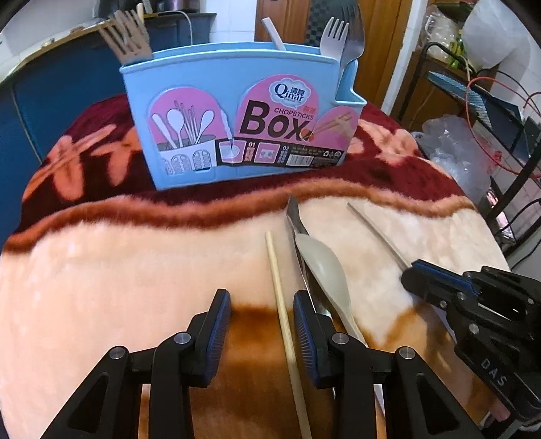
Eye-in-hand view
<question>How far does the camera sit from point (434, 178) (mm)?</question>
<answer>226 mm</answer>
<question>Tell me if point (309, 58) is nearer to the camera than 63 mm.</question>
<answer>nope</answer>
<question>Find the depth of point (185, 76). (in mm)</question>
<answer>108 mm</answer>
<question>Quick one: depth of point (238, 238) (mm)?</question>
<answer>145 mm</answer>
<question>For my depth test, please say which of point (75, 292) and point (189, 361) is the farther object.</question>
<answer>point (75, 292)</answer>
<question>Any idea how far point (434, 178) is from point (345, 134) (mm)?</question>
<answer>147 mm</answer>
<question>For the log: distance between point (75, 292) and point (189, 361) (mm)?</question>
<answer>111 mm</answer>
